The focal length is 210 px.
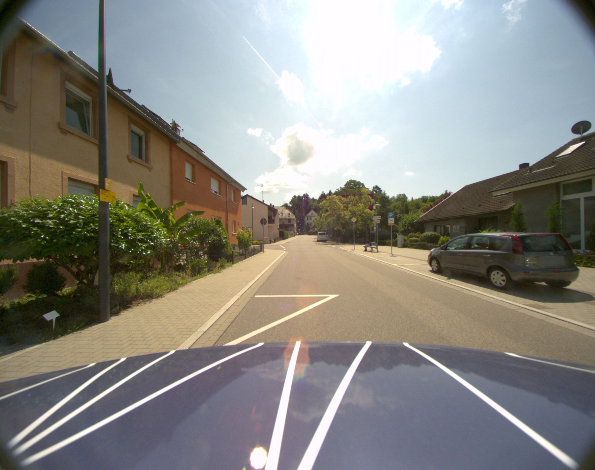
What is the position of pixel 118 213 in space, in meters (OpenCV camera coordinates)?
(-3.92, -0.52, 4.55)

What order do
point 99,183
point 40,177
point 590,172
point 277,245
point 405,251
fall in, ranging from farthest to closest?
1. point 277,245
2. point 405,251
3. point 590,172
4. point 99,183
5. point 40,177

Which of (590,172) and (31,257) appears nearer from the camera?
(31,257)

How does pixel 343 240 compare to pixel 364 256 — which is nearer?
pixel 364 256

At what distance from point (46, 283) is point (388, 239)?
1198 inches

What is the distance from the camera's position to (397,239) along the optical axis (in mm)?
23810

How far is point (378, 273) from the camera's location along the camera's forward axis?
9.25 m

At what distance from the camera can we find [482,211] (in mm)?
17266

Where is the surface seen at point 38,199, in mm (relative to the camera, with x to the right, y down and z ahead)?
(-6893, -991, 5531)

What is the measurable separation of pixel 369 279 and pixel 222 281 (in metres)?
5.51

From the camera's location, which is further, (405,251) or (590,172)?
(405,251)

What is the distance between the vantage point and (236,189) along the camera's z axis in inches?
818

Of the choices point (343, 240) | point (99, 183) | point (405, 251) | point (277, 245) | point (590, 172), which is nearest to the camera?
point (99, 183)

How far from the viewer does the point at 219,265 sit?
31.8 ft

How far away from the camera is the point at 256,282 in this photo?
24.4ft

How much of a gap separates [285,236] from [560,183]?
43.9m

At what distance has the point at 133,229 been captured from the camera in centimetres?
454

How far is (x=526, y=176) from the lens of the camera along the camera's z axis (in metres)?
14.4

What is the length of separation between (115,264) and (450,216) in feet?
81.5

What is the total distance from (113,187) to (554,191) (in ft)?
73.6

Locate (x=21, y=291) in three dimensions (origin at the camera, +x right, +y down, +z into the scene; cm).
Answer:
(-565, 111, 425)

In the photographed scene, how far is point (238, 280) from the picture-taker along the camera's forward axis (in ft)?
25.0

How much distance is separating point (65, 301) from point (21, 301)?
0.89 metres
